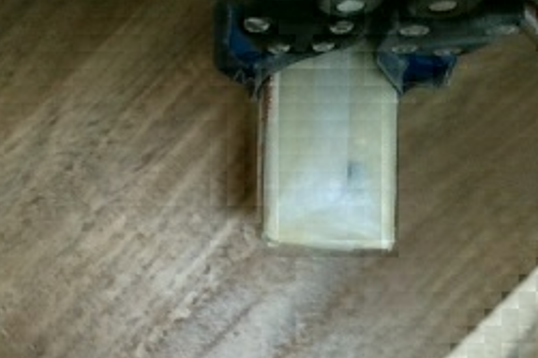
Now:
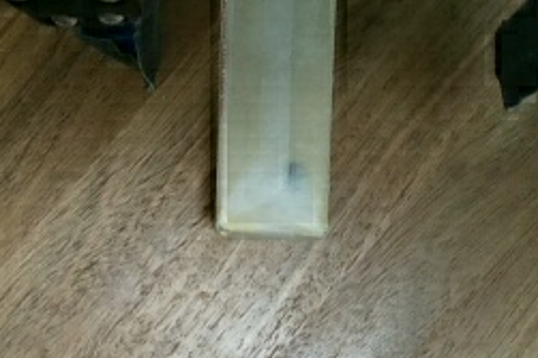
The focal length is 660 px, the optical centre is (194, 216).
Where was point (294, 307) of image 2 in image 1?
[224, 255]
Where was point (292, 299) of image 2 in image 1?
[222, 247]
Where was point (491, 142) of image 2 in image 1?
[423, 116]
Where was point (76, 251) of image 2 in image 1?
[23, 185]
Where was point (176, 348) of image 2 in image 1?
[112, 283]
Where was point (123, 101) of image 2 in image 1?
[78, 46]
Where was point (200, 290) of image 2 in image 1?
[138, 231]
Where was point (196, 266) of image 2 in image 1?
[135, 209]
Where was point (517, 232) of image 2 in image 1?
[436, 203]
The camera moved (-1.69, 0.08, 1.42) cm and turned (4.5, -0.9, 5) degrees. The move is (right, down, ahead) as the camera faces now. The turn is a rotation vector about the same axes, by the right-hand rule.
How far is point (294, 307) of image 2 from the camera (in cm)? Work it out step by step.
In image 1: (224, 255)
Lens distortion: small
With the camera's turn undone = (224, 255) rotated by (-4.5, 0.9, -5) degrees = (240, 304)
Shift in x = 240 - 294 = -54 px
Pixels from centre = 240 - 194 = 46 px
Depth = (focal length * move right - pixels from centre * move ahead) / shift = (660 * (-1.69) - 46 * 1.42) / (-54) = (-1115.4 - 65.32) / (-54) = -1180.72 / (-54) = 21.9 cm
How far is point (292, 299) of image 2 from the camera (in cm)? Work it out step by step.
In image 1: (222, 247)
Lens distortion: small
With the camera's turn undone = (222, 247) rotated by (-4.5, 0.9, -5) degrees = (237, 296)
Shift in x = 237 - 292 = -55 px
Pixels from centre = 237 - 194 = 43 px
Depth = (focal length * move right - pixels from centre * move ahead) / shift = (660 * (-1.69) - 43 * 1.42) / (-55) = (-1115.4 - 61.06) / (-55) = -1176.46 / (-55) = 21.4 cm
